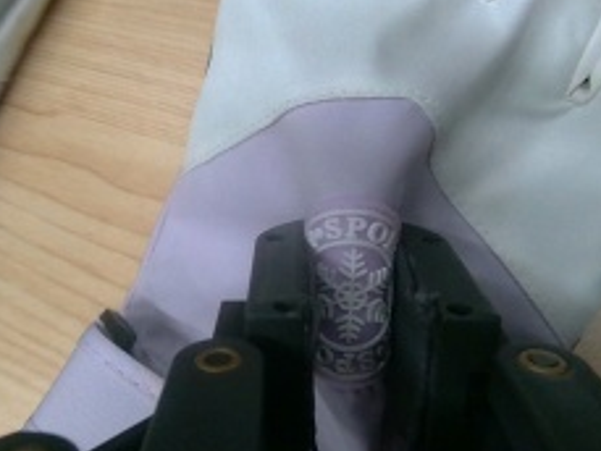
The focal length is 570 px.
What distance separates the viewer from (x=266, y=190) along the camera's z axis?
0.120m

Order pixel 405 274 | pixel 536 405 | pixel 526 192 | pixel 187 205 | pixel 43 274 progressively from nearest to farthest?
pixel 536 405
pixel 405 274
pixel 526 192
pixel 187 205
pixel 43 274

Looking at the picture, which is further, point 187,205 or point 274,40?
point 187,205

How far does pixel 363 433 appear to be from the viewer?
0.300 feet

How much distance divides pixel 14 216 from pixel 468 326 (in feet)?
0.541

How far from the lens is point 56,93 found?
202mm

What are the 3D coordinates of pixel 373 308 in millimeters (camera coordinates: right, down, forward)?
(12, 13, 92)

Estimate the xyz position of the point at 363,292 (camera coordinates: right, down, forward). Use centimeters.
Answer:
(1.0, 1.1, 9.2)

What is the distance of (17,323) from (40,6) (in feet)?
0.372

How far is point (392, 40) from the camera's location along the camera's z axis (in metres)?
0.114

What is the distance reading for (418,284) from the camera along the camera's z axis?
0.277ft

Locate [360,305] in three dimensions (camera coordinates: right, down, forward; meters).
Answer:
(0.010, 0.013, 0.092)

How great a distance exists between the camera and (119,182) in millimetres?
184

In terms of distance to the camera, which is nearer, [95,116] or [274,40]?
[274,40]

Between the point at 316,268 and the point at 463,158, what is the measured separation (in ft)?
0.134

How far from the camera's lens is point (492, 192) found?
11.6cm

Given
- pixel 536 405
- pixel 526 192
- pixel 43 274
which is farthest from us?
pixel 43 274

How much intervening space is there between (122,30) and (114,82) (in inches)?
0.85

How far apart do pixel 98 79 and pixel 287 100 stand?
0.372ft

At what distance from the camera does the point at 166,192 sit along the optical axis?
0.588ft

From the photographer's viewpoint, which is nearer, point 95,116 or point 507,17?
point 507,17

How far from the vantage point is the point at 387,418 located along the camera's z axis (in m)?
0.093

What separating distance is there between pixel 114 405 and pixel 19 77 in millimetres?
148
